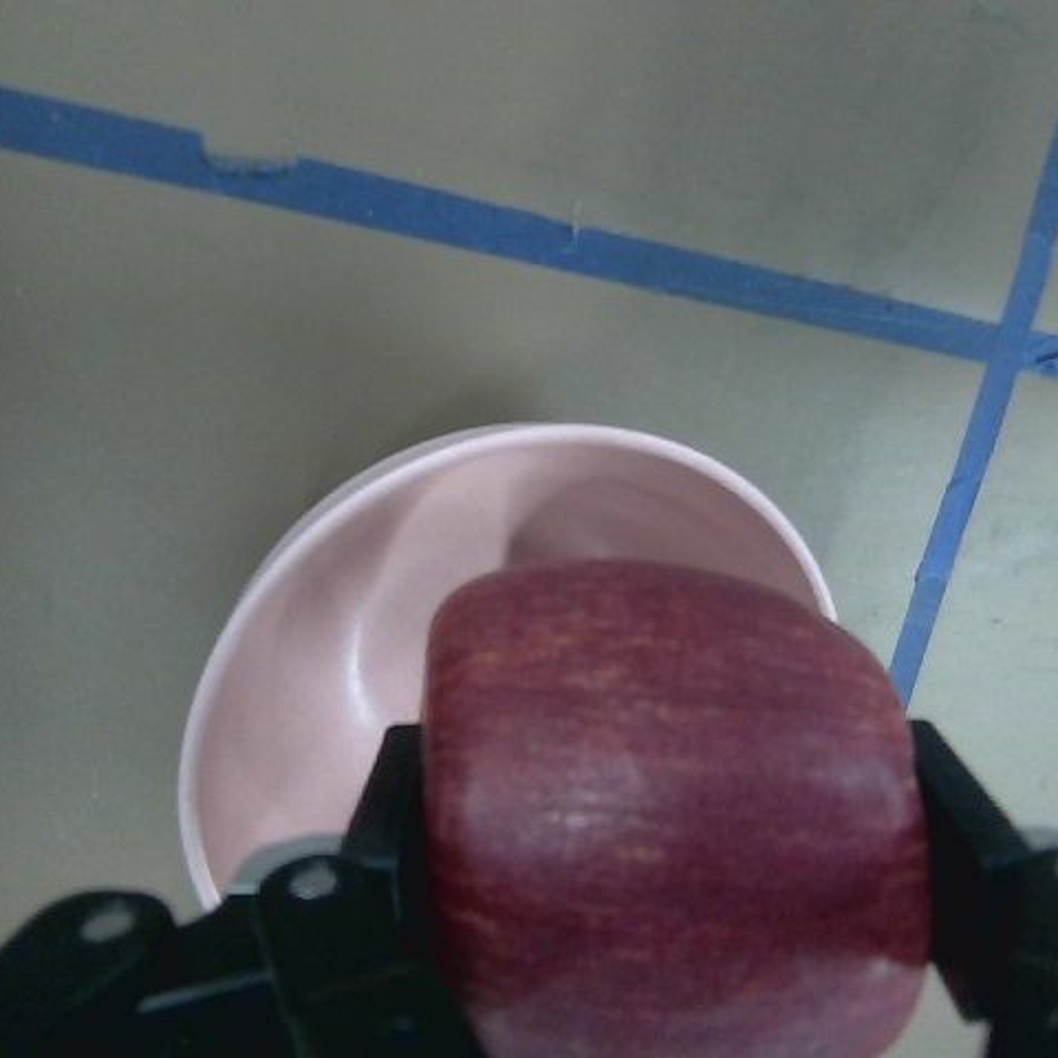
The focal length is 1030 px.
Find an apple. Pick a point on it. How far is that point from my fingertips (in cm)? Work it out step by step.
Where the fingertips would meet: pixel (658, 776), depth ≈ 15.9 cm
Apple: pixel (677, 816), depth ≈ 11.7 cm
Ahead = object depth - fingertip depth = 11.7 - 15.9 = -4.2 cm
Right of the fingertips ≈ -0.1 cm
Down from the fingertips ≈ -0.6 cm
Distance = √(ahead² + right² + down²) = √((-4.2)² + (-0.1)² + (-0.6)²) = 4.2 cm
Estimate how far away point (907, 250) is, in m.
0.244
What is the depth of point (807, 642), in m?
0.137
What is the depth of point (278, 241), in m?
0.198
